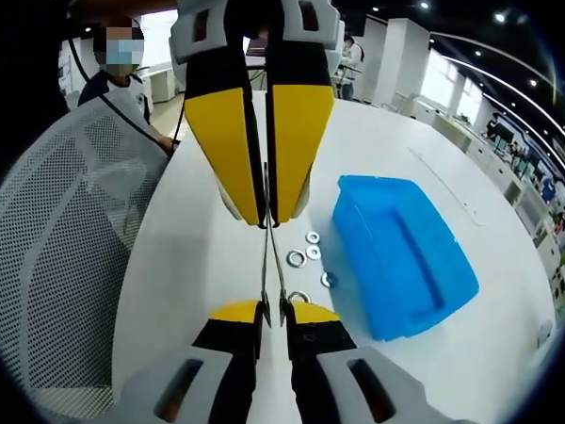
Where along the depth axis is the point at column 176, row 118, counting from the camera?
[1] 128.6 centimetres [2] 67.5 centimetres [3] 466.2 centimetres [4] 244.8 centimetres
4
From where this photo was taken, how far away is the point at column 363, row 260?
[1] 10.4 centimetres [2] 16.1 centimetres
2
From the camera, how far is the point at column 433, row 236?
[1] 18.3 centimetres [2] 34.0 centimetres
1
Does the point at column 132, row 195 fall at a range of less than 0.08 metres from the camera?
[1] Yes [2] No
2
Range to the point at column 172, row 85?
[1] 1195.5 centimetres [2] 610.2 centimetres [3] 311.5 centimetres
3
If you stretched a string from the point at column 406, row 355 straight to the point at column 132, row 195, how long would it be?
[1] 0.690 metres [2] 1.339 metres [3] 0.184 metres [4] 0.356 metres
4
